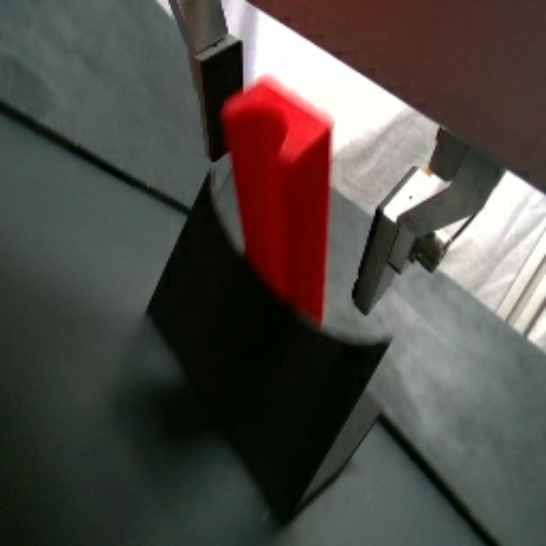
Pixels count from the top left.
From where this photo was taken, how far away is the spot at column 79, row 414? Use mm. That's 116 millimetres.
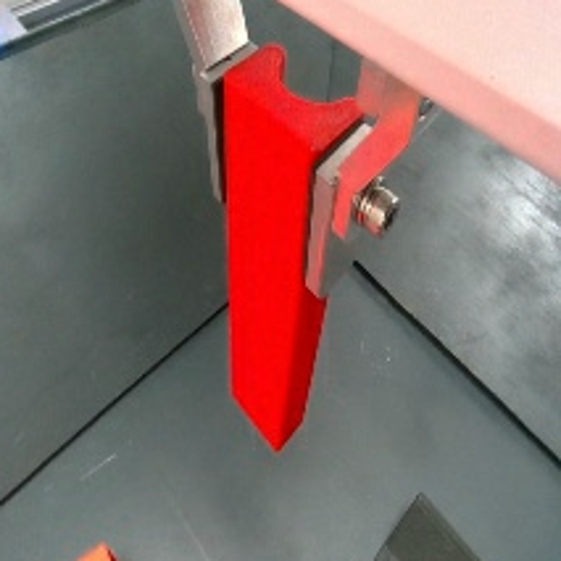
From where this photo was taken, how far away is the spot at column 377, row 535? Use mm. That's 310 millimetres.
